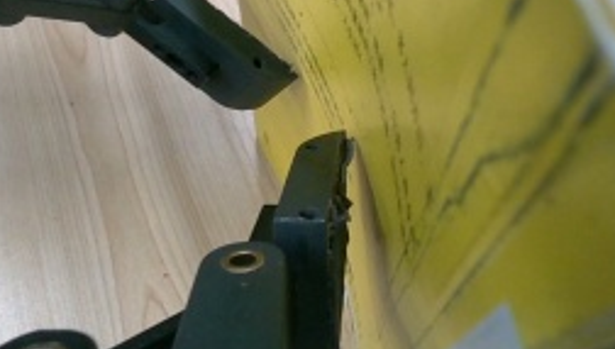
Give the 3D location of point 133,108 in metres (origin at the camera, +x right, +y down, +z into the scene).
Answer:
(-0.090, -0.035, 0.287)

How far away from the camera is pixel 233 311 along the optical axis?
0.061 m

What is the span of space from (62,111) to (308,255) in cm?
25.1

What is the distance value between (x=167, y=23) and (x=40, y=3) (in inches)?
1.12

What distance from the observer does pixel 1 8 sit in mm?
120

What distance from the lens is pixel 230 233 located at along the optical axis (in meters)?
0.253

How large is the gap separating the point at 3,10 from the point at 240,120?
0.163 metres

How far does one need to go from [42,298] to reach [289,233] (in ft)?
0.675

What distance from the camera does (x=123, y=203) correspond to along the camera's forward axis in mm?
262

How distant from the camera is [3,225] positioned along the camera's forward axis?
0.855 feet

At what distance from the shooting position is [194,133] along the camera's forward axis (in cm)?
27.8

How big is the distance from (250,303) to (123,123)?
241 millimetres

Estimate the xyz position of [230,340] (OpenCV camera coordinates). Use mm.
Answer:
(-8, 17, 57)

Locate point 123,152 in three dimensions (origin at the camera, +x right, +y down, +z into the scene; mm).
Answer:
(-90, -11, 275)

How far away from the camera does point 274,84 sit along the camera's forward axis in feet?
0.475

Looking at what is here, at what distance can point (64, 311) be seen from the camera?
0.241 metres

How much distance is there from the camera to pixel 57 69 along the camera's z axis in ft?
0.985

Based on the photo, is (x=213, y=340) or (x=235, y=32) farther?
(x=235, y=32)

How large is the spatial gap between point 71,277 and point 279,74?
0.519 feet
